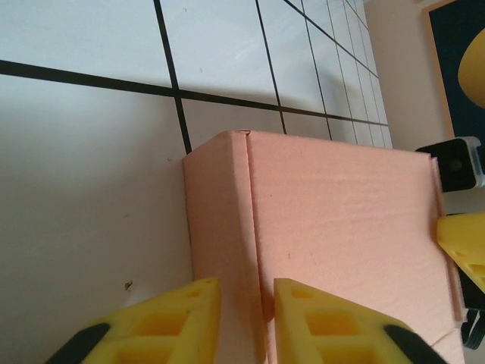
how do i move the hand so it points straight at the box at 340,213, left/right and up/down
=> Shift it 4 centimeters to the right and 1 centimeter up.
how far is the box at 340,213 in front of gripper along the direction its pointing
=> Looks like 3 centimeters.
